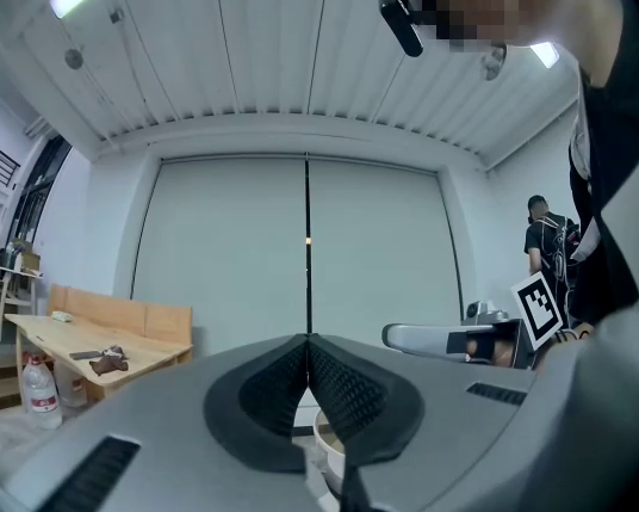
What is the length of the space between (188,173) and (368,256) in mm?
2095

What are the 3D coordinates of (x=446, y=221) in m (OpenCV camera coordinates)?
(1.557, -0.402, 1.946)

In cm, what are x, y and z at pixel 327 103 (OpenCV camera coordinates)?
(10.4, -154.3, 147.2)

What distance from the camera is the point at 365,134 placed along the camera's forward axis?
1.67 m

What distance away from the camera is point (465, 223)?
175.4cm

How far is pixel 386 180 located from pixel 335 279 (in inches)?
50.66

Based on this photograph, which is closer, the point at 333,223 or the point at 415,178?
the point at 333,223

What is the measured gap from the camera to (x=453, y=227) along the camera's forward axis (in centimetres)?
190.8

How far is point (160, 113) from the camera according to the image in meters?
1.19

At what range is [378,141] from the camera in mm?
1694

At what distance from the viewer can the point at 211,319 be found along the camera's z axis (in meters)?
1.33

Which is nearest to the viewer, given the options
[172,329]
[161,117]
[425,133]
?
[172,329]

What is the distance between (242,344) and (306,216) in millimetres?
1263

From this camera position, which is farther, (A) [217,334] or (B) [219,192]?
(B) [219,192]

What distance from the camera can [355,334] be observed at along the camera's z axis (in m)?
1.49

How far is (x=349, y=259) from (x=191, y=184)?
1807 mm

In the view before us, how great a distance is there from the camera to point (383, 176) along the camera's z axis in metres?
1.92

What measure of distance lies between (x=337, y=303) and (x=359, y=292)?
217 mm

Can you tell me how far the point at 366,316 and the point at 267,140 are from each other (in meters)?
1.99

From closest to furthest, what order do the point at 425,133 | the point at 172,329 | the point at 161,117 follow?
the point at 172,329 → the point at 161,117 → the point at 425,133

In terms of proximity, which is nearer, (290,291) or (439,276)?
(290,291)

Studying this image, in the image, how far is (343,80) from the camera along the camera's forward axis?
4.025 ft

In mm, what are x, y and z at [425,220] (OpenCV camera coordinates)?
(1205, -394, 1882)
